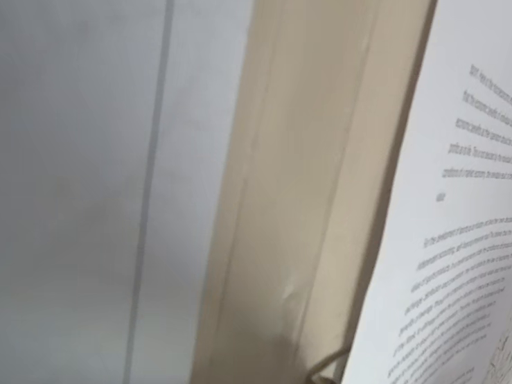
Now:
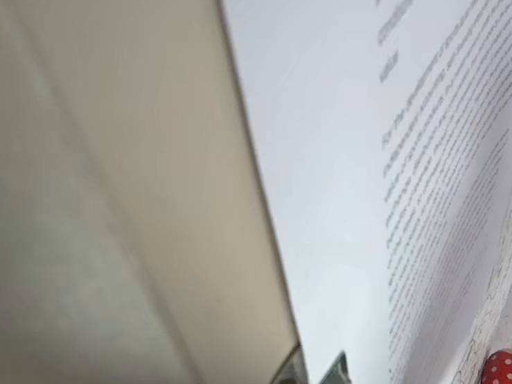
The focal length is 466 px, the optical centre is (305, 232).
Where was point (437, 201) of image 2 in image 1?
[464, 271]
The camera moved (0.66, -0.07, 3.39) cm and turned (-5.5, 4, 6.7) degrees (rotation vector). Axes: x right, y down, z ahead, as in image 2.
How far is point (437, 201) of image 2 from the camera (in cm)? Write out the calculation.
In image 1: (464, 271)
Lens distortion: small
Without the rotation = (464, 271) rotated by (5.5, -4, -6.7) degrees = (429, 209)
Parallax in x = 429 - 437 = -8 px, too small to triangulate
Depth by eye ~ 14.5 cm
